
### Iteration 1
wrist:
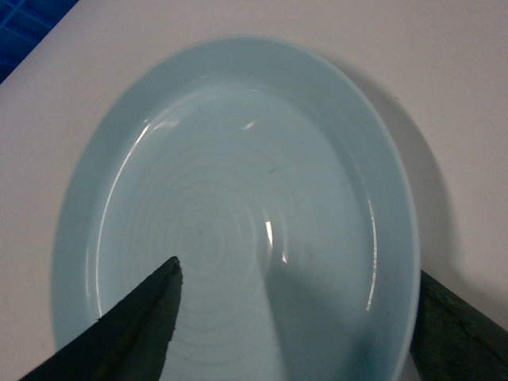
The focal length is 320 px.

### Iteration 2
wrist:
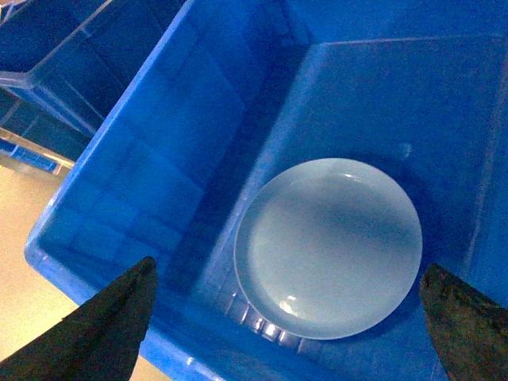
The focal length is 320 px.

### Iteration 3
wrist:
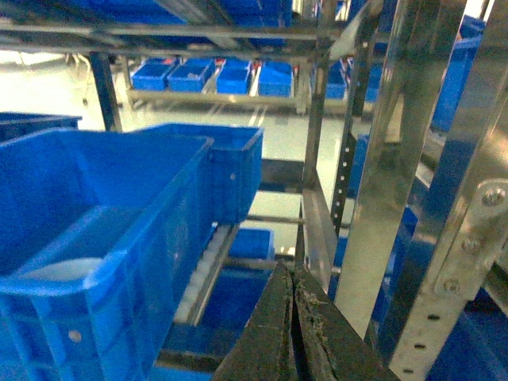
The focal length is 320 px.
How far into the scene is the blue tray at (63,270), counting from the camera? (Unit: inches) approx. 18.4 inches
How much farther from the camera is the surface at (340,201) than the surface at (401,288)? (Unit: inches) approx. 25.6 inches
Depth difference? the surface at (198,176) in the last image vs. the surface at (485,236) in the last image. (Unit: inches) approx. 8.8 inches
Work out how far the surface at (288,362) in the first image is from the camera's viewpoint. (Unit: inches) approx. 4.5 inches
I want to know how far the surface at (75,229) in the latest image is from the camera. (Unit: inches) approx. 23.7 inches
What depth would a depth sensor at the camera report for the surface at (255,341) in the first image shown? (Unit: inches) approx. 4.8 inches
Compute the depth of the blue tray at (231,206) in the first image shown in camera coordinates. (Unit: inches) approx. 5.5 inches
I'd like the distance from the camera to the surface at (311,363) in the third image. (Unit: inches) approx. 2.9 inches
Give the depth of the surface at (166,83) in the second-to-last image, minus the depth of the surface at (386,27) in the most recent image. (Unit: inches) 5.8 inches
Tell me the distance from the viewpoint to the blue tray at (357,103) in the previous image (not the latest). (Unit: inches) approx. 16.1 inches
